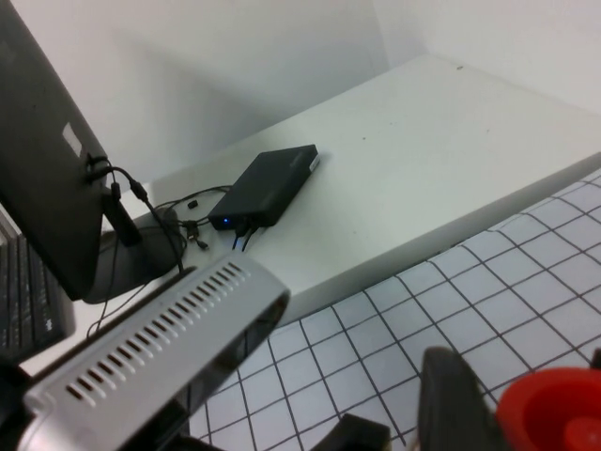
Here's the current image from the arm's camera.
Which is at a greater distance from the camera, the point at [199, 81] or the point at [437, 332]? Use a full sentence.
As for the point at [199, 81] and the point at [437, 332], the farther away is the point at [199, 81].

Measure the straight-line distance from the point at [185, 201] to the point at [151, 135]. In cm, please. A rough figure will do. Use a full sentence.
Measured point to point, the point at [185, 201] and the point at [151, 135] are 27cm apart.

Determine whether the point at [185, 201] or the point at [345, 78] is closer to the camera. Use a full sentence.
Of the point at [185, 201] and the point at [345, 78], nearest the camera position is the point at [185, 201].

How far apart are the point at [437, 332] and the point at [262, 14] in real space, point to point (cm)? A rough figure will do. Use a full sentence.
From the point at [437, 332] to the point at [262, 14] it is 73cm.

